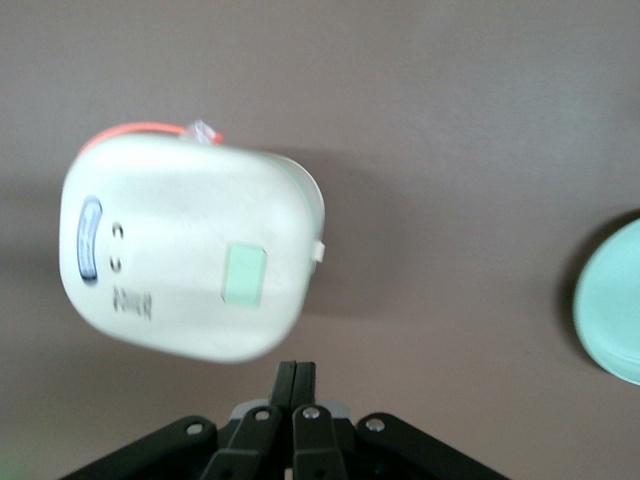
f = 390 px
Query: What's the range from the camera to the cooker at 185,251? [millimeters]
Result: Roughly 273 millimeters from the viewpoint.
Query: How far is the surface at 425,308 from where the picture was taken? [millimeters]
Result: About 448 millimeters.
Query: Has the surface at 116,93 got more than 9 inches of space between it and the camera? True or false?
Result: true
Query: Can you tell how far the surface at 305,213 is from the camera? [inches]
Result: It's 10.8 inches away.
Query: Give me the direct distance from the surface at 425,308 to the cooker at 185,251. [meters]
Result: Best guess: 0.287 meters.
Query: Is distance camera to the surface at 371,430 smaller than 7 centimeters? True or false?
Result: false
